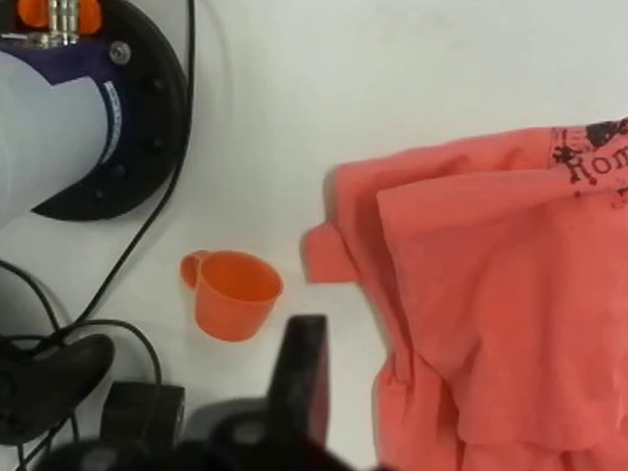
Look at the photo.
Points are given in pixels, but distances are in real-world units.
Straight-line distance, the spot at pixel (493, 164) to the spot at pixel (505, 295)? 3.3 inches
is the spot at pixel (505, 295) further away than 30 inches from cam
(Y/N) N
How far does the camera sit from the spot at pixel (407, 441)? 25.1 inches
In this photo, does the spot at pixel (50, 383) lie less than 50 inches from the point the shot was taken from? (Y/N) Y
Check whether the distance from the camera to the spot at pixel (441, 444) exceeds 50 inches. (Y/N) N
